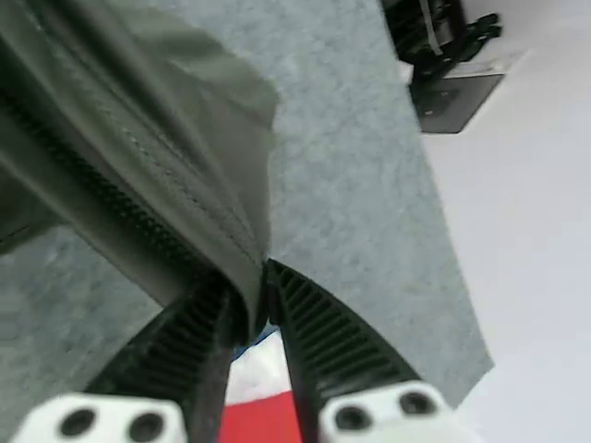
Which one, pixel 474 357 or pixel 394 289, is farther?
pixel 474 357

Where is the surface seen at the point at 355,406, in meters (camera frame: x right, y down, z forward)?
(0.012, 0.035, 0.077)

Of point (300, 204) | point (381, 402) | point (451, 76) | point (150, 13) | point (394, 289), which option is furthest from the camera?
point (451, 76)

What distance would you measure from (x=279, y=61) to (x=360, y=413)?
0.871ft

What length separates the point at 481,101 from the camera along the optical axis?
1069mm

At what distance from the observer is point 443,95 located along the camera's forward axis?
1183 mm

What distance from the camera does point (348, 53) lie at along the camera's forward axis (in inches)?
13.23

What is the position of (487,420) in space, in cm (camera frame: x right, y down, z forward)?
(25.2, 26.2, 53.9)

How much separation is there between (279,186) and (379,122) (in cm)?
12.0

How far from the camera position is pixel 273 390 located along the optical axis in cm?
26.9

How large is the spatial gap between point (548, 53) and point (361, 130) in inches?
39.34

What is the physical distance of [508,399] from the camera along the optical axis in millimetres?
548

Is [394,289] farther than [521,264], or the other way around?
[521,264]

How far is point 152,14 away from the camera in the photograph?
0.760 ft

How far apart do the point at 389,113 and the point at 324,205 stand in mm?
108

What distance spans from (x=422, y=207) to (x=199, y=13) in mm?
279

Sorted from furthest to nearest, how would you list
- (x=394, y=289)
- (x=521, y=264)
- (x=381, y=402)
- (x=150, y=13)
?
(x=521, y=264) > (x=394, y=289) > (x=150, y=13) > (x=381, y=402)

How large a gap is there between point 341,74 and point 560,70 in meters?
0.93

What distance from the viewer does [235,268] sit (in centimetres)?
13.5

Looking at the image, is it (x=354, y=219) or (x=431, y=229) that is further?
(x=431, y=229)

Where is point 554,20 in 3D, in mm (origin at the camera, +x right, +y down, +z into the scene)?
(734, -545, 1164)

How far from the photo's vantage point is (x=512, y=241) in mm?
725

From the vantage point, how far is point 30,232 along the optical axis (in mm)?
217
